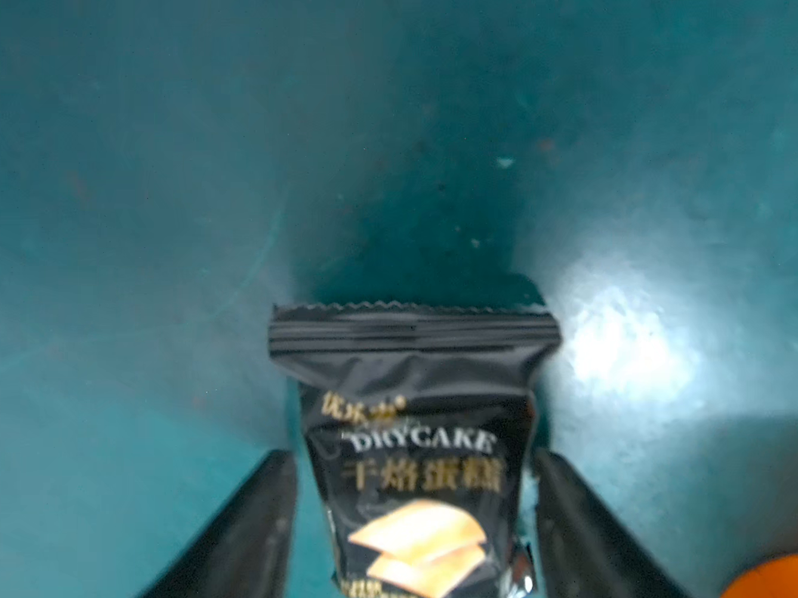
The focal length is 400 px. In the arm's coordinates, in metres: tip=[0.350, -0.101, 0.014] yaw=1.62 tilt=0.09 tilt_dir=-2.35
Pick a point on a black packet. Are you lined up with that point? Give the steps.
Black packet: at (416, 386)
Going straight down, the gripper lands at: (416, 477)
Error right in the image ~ 0.002 m
Error up in the image ~ 0.035 m
Image right, in the arm's axes = (cos(yaw), sin(yaw)) = (cos(1.62), sin(1.62)) = (-0.049, 0.999)
Image up, in the arm's axes = (-sin(yaw), cos(yaw)) = (-0.999, -0.049)
Move = error right * image right + error up * image up = 0.002 * (-0.049, 0.999) + 0.035 * (-0.999, -0.049) = (-0.035, 0.000) m
Goal = tip + move = (0.350, -0.101) + (-0.035, 0.000) = (0.315, -0.101) m
Length of the move = sqrt((-0.035)**2 + 0.000**2) = 0.035 m
Lined up (within 0.02 m)? 0.035 >= 0.02, so no
